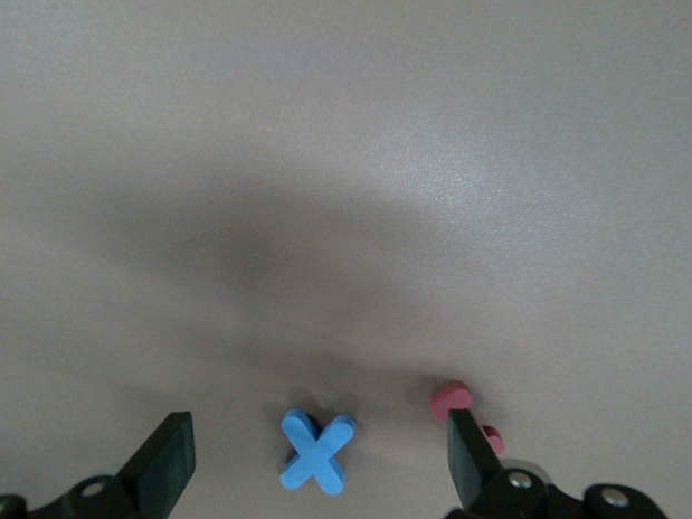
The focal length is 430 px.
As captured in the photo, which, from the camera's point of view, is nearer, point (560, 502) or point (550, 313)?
point (560, 502)

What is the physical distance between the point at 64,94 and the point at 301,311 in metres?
0.13

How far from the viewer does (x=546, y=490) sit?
0.10 m

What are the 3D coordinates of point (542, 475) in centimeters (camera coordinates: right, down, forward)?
(8.3, 9.1, 18.0)

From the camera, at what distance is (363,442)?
183mm

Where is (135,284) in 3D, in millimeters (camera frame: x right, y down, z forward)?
(-87, 10, 179)

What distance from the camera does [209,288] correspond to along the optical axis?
17.7cm

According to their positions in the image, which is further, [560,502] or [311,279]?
[311,279]

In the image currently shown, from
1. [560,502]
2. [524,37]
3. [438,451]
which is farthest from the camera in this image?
[438,451]

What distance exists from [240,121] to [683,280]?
0.601 feet

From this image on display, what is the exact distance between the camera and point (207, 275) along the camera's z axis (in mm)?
177

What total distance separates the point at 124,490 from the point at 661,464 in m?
0.20

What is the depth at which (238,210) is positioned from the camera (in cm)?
17.2

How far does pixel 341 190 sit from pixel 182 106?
0.07 m

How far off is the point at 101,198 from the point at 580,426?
218 mm

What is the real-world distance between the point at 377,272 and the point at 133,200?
0.335 ft

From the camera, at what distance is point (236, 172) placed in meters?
0.17

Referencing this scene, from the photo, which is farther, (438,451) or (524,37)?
(438,451)

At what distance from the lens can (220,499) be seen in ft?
0.63

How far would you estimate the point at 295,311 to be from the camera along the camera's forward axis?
177 mm

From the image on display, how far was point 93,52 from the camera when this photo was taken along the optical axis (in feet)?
0.55

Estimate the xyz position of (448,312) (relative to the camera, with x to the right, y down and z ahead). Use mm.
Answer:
(41, 21, 173)

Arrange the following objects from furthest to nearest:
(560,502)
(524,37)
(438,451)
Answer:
(438,451) > (524,37) > (560,502)
